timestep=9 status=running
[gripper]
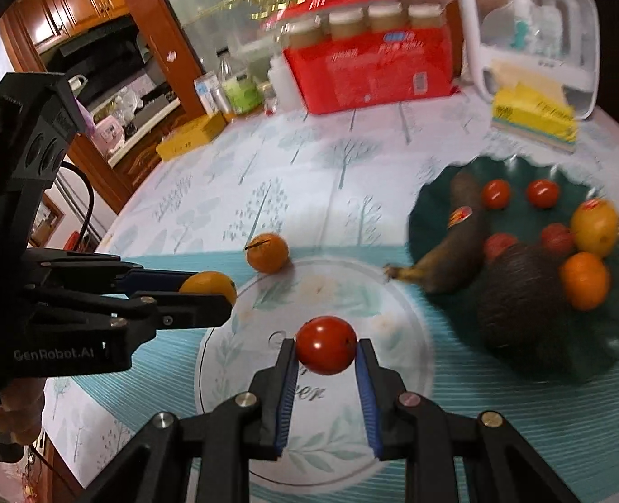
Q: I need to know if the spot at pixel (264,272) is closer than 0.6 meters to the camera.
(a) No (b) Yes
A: (b)
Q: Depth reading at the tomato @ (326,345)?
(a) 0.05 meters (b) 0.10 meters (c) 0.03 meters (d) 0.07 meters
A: (b)
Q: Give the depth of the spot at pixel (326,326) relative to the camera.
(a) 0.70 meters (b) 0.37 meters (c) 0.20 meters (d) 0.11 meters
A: (d)
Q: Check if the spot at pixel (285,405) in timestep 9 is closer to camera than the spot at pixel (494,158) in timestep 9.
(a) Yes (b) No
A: (a)
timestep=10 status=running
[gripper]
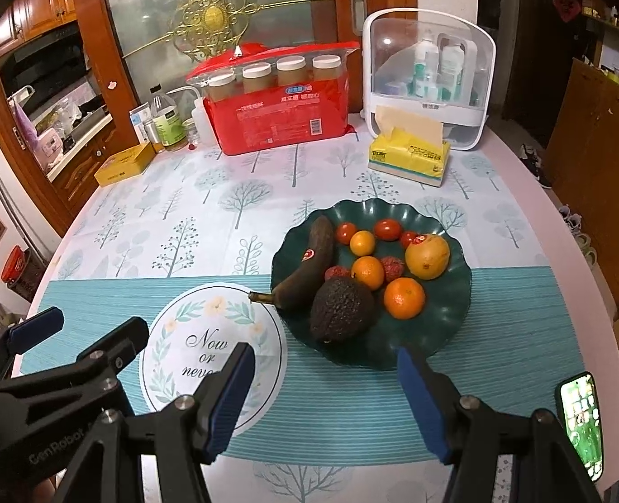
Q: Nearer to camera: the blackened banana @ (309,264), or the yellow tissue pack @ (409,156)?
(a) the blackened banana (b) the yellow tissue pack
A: (a)
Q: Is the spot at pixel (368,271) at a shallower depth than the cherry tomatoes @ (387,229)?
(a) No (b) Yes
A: (b)
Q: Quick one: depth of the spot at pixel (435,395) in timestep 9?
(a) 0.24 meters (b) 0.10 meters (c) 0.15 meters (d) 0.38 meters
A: (c)
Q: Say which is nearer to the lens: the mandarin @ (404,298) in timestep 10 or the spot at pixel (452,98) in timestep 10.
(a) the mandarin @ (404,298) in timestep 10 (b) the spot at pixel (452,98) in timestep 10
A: (a)
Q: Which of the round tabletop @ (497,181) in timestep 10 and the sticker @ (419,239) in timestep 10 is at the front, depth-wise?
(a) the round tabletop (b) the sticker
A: (b)
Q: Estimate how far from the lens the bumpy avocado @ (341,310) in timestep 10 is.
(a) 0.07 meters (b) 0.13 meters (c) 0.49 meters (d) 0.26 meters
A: (d)
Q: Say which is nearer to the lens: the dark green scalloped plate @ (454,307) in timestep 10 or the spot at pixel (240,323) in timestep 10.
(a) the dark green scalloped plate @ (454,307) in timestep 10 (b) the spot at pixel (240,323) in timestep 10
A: (a)
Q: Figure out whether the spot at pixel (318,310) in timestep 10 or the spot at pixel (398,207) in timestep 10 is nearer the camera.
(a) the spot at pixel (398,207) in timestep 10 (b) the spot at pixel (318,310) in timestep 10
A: (b)
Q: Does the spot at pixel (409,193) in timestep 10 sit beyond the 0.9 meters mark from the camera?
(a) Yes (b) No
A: (b)
